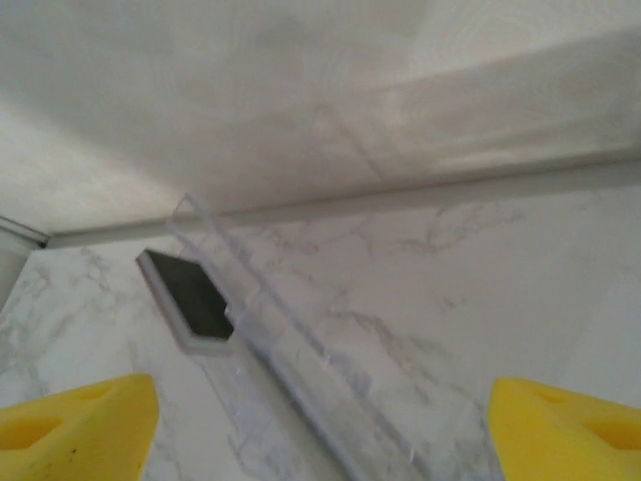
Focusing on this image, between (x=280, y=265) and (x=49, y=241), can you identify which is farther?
(x=49, y=241)

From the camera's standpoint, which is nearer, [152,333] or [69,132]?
[69,132]

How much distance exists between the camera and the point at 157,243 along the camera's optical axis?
1.383 feet

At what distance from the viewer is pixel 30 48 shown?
0.208m

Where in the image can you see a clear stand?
[268, 319]

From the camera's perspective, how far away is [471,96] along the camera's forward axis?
187 mm

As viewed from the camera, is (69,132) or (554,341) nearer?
(554,341)

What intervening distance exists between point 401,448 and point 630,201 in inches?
6.74

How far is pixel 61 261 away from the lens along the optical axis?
21.12 inches

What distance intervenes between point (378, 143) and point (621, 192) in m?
0.129

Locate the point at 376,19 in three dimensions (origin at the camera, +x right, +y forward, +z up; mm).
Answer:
(23, 160, 92)

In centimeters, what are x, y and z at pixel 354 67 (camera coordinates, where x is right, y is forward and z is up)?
(1.6, 18.4, 8.3)

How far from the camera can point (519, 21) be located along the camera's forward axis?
0.148 metres

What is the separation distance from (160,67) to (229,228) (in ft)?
0.577

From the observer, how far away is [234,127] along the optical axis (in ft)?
0.805

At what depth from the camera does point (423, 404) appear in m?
0.209

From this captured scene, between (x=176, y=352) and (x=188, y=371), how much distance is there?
0.083ft

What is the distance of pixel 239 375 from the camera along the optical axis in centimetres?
28.5
